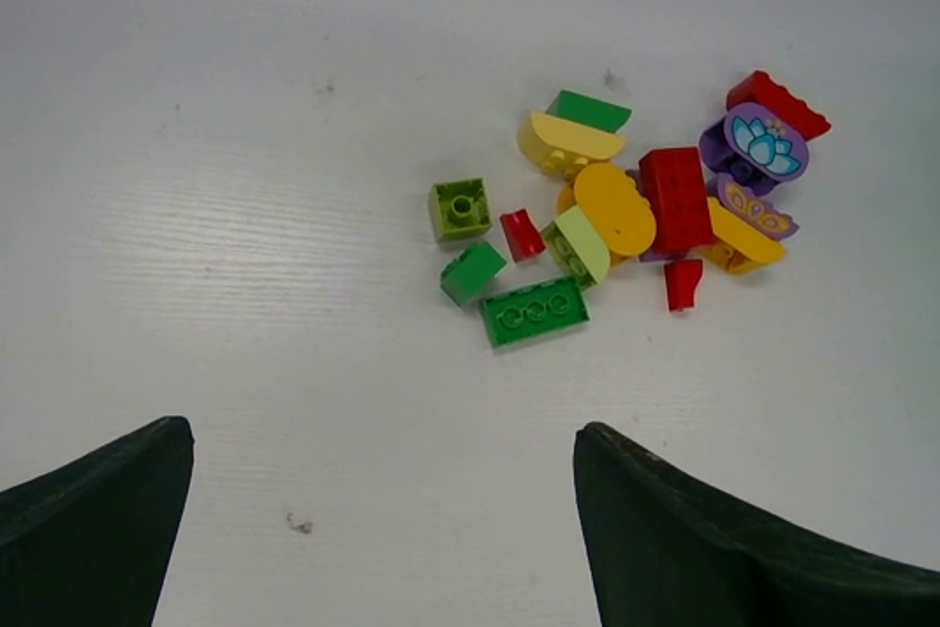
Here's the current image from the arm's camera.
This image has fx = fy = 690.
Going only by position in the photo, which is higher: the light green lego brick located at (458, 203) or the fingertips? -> the light green lego brick located at (458, 203)
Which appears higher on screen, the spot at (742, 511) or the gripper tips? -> the gripper tips
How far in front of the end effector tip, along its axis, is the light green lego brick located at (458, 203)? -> around 10.1 in
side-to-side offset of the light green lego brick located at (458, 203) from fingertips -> right 1.5 in
